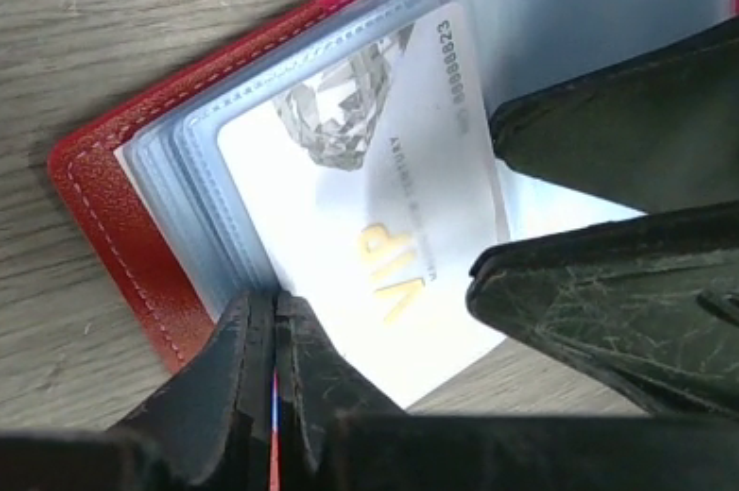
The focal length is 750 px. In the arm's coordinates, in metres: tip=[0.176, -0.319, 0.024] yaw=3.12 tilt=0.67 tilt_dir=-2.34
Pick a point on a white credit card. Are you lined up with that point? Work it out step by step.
White credit card: at (363, 169)
Where the gripper would land if it went straight down: (243, 285)
Offset right in the image ≈ 0.019 m
Offset up in the image ≈ 0.027 m
Image right, in the arm's axes = (cos(yaw), sin(yaw)) = (cos(3.12), sin(3.12)) = (-1.000, 0.022)
Image up, in the arm's axes = (-sin(yaw), cos(yaw)) = (-0.022, -1.000)
Move = offset right · image right + offset up · image up = 0.019 · (-1.000, 0.022) + 0.027 · (-0.022, -1.000) = (-0.020, -0.027) m
Goal = tip + move = (0.176, -0.319) + (-0.020, -0.027) = (0.156, -0.346) m
Distance to move = √((-0.020)² + (-0.027)²) = 0.034 m
Lined up (within 0.02 m)? 0.034 ≥ 0.02, so no
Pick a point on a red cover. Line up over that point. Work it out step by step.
Red cover: at (89, 178)
Where the gripper would land if it went straight down: (243, 285)
Offset right in the image ≈ -0.031 m
Offset up in the image ≈ 0.030 m
Image right, in the arm's axes = (cos(yaw), sin(yaw)) = (cos(3.12), sin(3.12)) = (-1.000, 0.022)
Image up, in the arm's axes = (-sin(yaw), cos(yaw)) = (-0.022, -1.000)
Move = offset right · image right + offset up · image up = -0.031 · (-1.000, 0.022) + 0.030 · (-0.022, -1.000) = (0.030, -0.031) m
Goal = tip + move = (0.176, -0.319) + (0.030, -0.031) = (0.206, -0.350) m
Distance to move = √(0.030² + (-0.031)²) = 0.043 m
Lined up before moving (within 0.02 m)? 0.043 ≥ 0.02, so no
